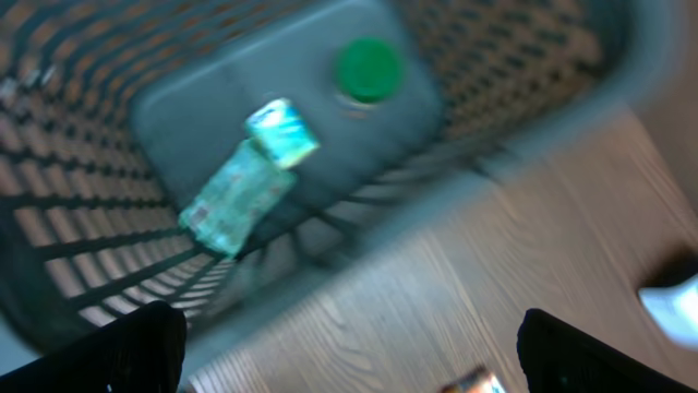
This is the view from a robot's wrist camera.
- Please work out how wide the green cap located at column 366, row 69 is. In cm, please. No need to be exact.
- 7cm.
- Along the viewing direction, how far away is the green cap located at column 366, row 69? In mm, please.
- 370mm.
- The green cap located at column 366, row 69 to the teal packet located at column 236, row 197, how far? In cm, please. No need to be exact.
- 20cm.
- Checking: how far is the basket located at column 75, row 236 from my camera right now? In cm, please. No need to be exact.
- 24cm.
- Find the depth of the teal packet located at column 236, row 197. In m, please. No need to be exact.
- 0.40m.
